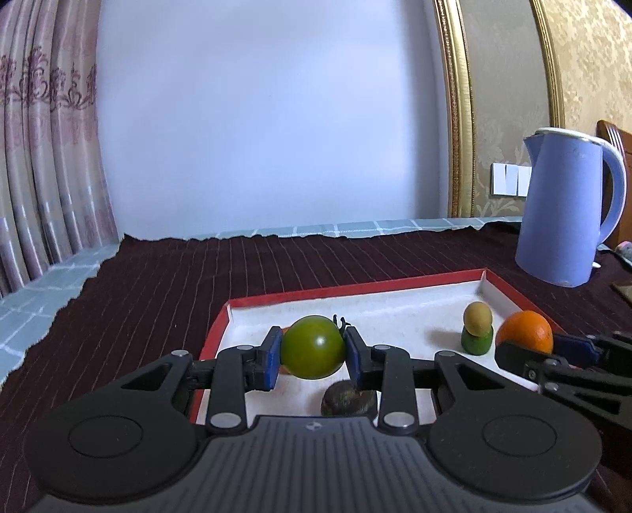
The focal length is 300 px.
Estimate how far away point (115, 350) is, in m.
0.276
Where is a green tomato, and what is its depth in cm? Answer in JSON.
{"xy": [313, 346], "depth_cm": 12.9}
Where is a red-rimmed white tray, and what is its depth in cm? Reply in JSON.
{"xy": [356, 290], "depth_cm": 31.8}
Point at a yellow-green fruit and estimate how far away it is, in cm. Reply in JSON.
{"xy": [478, 314], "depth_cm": 22.3}
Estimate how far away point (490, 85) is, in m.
0.599
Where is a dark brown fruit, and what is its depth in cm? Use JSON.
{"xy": [348, 399], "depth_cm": 19.1}
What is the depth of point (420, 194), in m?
0.851
